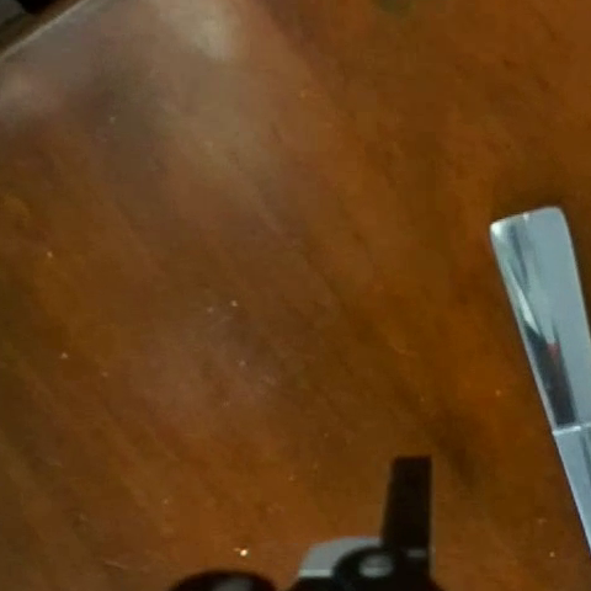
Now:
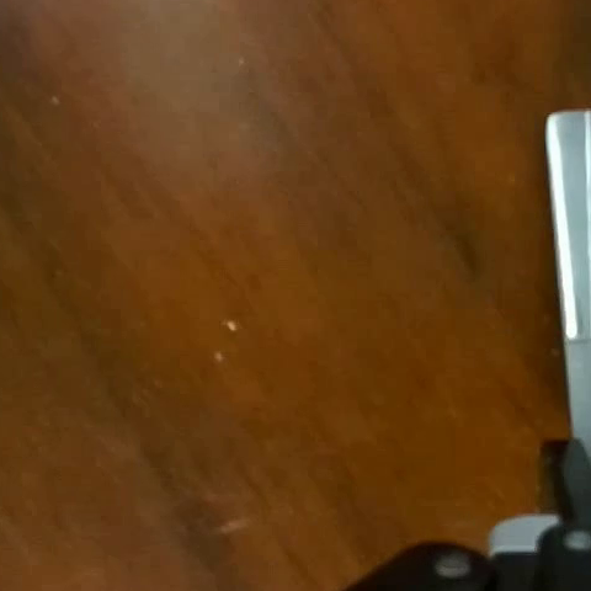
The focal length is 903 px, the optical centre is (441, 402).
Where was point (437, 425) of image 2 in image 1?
out of view
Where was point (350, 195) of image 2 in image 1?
[345, 420]
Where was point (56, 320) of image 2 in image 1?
[80, 557]
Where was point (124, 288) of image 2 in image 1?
[141, 523]
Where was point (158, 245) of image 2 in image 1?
[169, 481]
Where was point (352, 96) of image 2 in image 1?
[341, 327]
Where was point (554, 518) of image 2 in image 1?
on the gripper
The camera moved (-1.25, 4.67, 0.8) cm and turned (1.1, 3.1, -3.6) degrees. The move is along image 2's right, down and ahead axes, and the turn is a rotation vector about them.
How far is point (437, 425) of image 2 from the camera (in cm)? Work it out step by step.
Same point in image 1: out of view, so can't triangulate
Depth ≈ 18.3 cm
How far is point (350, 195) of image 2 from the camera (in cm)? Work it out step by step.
Same point in image 1: (345, 420)
Lens distortion: small
With the camera's turn undone = (345, 420) rotated by (-1.1, -3.1, 3.6) degrees = (294, 430)
Disparity in y = 430 - 195 = 235 px
Pixels from centre = 430 - 402 = 28 px
Depth = (focal length × move down - pixels from centre × move ahead) / disparity = (903 × 4.67 - 28 × 0.8) / 235 = (4217.01 - 22.4) / 235 = 4194.61 / 235 = 17.8 cm
